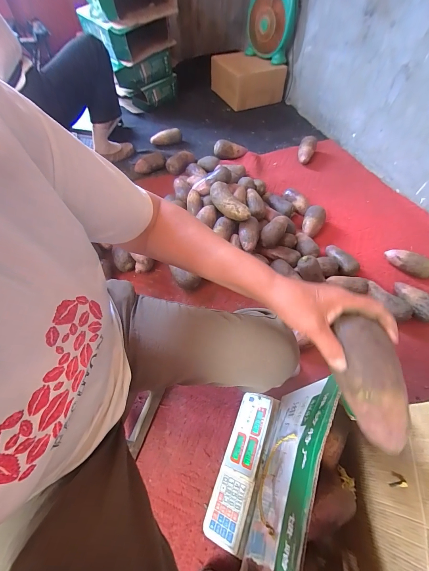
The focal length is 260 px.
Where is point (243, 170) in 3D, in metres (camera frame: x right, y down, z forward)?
(0.133, -0.522, 1.170)

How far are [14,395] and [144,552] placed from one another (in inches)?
9.02

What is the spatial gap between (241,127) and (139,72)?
58.0 centimetres

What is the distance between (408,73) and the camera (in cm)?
99.7

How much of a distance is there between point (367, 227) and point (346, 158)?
481 millimetres

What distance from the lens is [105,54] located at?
37.62 inches

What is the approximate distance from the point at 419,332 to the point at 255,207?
71.2 centimetres

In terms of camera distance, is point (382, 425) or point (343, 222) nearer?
point (382, 425)

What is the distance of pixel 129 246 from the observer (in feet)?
1.227

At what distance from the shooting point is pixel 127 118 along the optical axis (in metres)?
1.371

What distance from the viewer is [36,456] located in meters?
0.243

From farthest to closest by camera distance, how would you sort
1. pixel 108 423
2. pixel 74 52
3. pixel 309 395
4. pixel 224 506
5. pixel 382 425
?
pixel 74 52
pixel 224 506
pixel 309 395
pixel 108 423
pixel 382 425

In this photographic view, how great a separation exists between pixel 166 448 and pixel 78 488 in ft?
1.253

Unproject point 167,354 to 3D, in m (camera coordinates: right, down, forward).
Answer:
(-0.075, 0.109, 0.405)

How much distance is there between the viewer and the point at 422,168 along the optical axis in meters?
1.065

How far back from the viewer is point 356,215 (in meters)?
1.160

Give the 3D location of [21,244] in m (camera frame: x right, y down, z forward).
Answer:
(-0.159, -0.034, 0.211)

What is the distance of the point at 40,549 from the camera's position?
0.273m

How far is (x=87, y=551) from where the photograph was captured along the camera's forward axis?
0.278 m

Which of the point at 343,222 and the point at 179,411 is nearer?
the point at 179,411

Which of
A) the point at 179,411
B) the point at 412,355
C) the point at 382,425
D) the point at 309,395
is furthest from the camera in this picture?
the point at 412,355

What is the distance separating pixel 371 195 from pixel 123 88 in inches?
51.99

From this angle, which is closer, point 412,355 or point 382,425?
point 382,425
